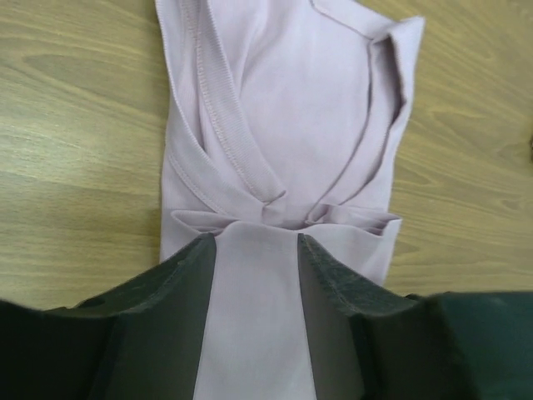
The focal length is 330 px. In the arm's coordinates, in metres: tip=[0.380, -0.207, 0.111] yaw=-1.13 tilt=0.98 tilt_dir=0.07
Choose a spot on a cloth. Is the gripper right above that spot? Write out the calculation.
Cloth: pixel (291, 96)
Going straight down, the gripper lands at: (201, 228)
Error right in the image ≈ 0.076 m
Error up in the image ≈ 0.103 m
Image right, in the arm's axes = (cos(yaw), sin(yaw)) = (cos(-1.13), sin(-1.13)) = (0.427, -0.904)
Image up, in the arm's axes = (-sin(yaw), cos(yaw)) = (0.904, 0.427)
Move = error right × image right + error up × image up = 0.076 × (0.427, -0.904) + 0.103 × (0.904, 0.427) = (0.126, -0.025) m
Goal = tip + move = (0.380, -0.207) + (0.126, -0.025) = (0.506, -0.232) m
Length of the move = √(0.126² + (-0.025)²) = 0.128 m
Lined up (within 0.02 m)? 0.128 ≥ 0.02, so no
